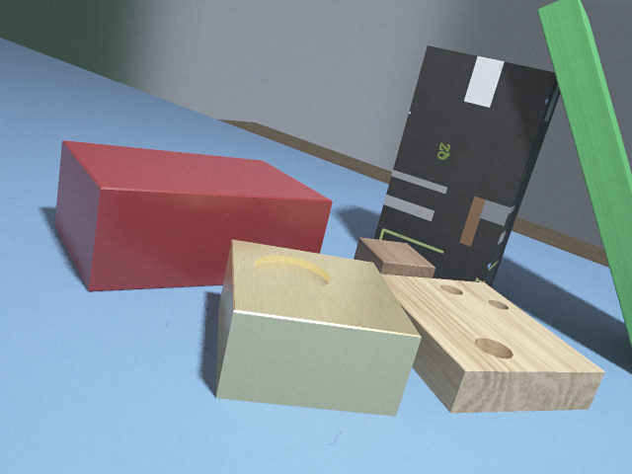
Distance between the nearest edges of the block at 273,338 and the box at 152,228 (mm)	24
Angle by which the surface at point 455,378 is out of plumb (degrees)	0
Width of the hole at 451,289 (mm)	13
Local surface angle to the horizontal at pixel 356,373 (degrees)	90
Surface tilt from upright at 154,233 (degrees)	0
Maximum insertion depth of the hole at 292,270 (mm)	4
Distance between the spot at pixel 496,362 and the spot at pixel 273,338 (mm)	105
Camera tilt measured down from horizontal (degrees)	18
